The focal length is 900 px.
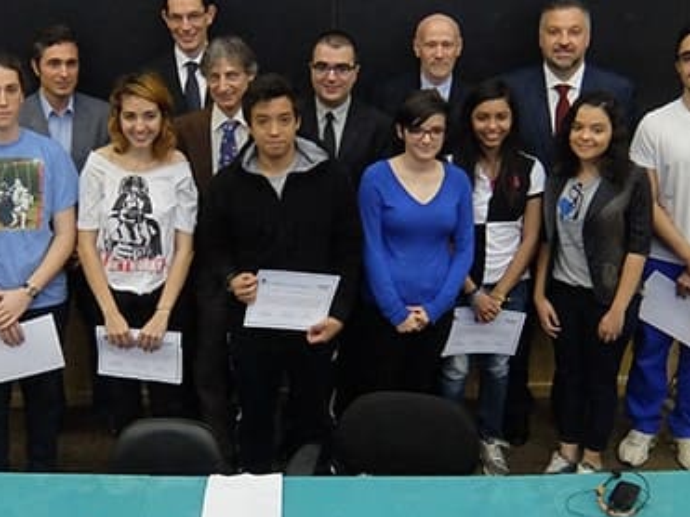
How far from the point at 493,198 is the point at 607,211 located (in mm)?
362

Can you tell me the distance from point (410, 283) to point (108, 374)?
1035mm

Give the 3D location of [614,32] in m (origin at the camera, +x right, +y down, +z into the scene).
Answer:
(1.06, -0.90, 3.72)

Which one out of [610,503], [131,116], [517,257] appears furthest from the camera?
[517,257]

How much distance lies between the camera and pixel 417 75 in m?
3.40

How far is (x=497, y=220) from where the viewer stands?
320 cm

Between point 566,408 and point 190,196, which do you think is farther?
point 566,408

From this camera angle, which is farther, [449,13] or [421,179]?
[449,13]

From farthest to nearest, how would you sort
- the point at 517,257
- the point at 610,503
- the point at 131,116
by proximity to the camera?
the point at 517,257
the point at 131,116
the point at 610,503

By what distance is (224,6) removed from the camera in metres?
3.51

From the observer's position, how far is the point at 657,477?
2.27m

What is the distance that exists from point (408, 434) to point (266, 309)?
0.63 meters

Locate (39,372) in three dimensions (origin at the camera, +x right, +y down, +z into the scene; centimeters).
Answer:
(-98, 37, 283)

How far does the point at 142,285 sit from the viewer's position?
9.33 ft

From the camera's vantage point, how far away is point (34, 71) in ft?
10.8

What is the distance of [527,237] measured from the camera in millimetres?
3227

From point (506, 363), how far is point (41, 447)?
5.63ft

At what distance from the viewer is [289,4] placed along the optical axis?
3534 mm

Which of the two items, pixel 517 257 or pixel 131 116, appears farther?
pixel 517 257

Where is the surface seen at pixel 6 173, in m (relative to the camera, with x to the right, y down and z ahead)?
(-1.03, -0.26, 2.65)

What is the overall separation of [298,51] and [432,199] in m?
1.03

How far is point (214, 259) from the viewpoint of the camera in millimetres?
2874

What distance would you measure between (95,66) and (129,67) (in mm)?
135
